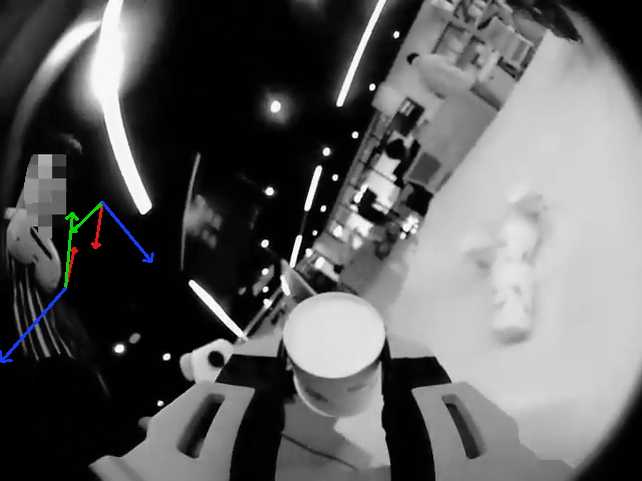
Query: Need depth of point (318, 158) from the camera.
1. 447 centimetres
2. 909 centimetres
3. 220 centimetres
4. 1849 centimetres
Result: 1.
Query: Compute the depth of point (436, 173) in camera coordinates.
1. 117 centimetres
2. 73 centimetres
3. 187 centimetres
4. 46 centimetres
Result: 3.
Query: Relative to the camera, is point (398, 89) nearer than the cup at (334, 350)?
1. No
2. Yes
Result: 1.
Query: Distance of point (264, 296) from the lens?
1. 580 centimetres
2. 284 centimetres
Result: 1.
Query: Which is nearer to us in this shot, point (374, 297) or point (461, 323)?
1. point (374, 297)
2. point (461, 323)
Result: 2.
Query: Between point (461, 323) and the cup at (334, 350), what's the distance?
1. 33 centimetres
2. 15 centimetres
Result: 1.
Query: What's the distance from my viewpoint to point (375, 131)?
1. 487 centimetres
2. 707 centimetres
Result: 1.
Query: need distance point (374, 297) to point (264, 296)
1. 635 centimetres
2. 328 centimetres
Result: 2.
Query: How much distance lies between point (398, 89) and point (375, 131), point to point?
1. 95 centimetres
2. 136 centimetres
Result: 2.
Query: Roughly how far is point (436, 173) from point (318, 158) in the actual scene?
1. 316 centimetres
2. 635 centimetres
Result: 1.
